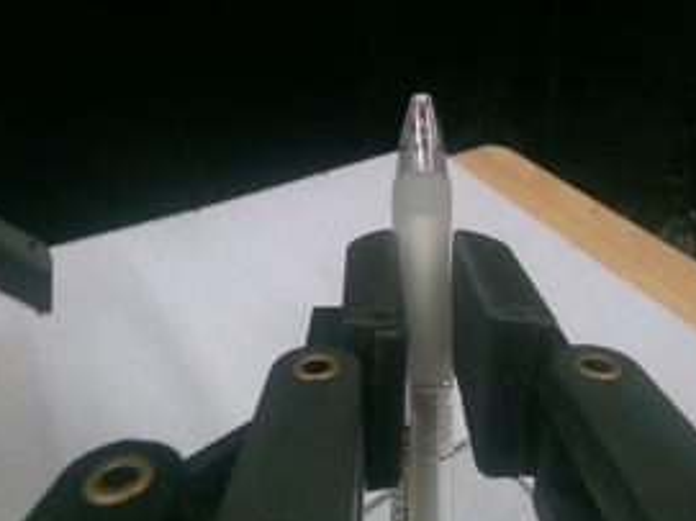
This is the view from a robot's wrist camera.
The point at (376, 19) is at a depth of 1.00 m.
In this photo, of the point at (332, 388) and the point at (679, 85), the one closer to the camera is the point at (332, 388).
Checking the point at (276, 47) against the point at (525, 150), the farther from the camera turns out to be the point at (525, 150).
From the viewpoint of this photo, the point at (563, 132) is 1.52 m away.
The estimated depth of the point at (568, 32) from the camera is 1.38 m.
